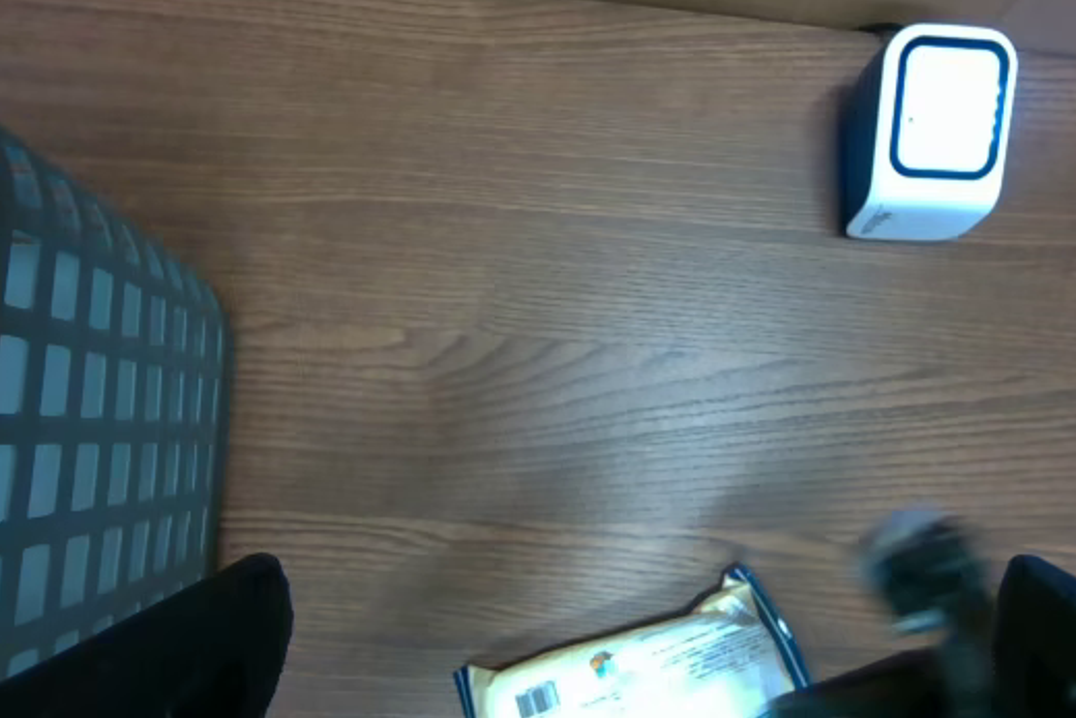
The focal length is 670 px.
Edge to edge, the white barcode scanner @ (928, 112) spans 4 inches.
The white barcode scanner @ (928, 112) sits 16 inches from the camera.
